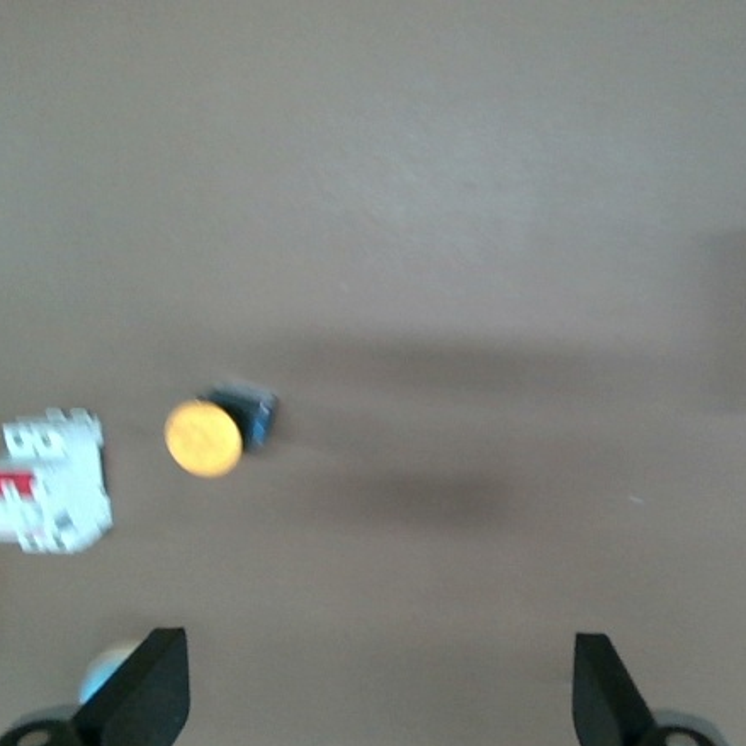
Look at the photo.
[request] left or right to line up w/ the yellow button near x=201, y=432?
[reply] left
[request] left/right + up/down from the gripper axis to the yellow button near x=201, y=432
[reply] 10.9 cm to the left, 2.7 cm up
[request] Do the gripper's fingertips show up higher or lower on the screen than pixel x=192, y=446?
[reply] lower
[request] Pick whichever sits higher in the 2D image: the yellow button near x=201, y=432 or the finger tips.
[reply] the yellow button near x=201, y=432
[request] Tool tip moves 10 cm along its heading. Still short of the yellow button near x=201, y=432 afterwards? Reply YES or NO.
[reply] YES
